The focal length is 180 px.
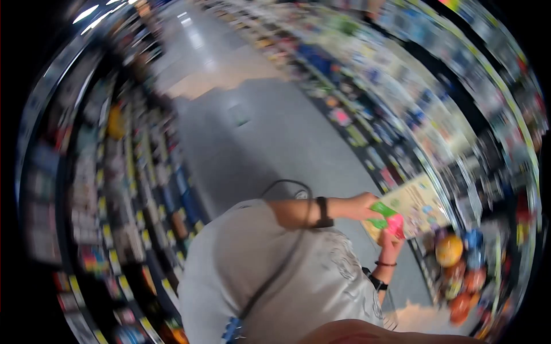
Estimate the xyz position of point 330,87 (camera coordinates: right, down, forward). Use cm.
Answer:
(39.2, -74.5, 133.7)

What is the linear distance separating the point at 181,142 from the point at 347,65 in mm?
1705

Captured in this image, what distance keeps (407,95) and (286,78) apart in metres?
1.254

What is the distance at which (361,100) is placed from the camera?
46.72 inches

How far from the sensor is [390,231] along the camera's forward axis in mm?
387

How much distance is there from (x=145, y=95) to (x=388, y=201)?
6.506 feet

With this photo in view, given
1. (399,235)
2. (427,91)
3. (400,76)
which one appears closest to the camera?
(399,235)

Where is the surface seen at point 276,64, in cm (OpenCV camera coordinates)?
(-8.2, -121.1, 167.0)

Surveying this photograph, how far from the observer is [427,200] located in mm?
286

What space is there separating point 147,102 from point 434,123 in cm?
227.7

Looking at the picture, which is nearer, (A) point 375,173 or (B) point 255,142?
(A) point 375,173

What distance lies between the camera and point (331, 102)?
1.446 metres

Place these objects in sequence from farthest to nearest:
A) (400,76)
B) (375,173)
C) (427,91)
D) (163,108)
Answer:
(163,108)
(375,173)
(400,76)
(427,91)

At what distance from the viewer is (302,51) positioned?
1.378 meters

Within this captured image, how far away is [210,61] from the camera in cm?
203.1

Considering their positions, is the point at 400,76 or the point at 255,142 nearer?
the point at 400,76

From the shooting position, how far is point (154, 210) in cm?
83.1

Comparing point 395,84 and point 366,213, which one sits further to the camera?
point 395,84

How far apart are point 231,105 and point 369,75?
4.465ft

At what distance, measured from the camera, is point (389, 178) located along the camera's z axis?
1291 mm

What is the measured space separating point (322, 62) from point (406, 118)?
83.5 cm

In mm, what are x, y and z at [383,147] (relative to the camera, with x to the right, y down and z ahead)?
(753, -206, 1182)

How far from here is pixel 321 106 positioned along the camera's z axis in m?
1.592
